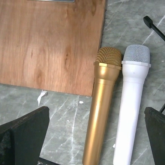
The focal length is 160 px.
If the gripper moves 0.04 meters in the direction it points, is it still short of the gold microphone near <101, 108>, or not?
Yes.
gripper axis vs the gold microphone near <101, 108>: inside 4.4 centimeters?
No.
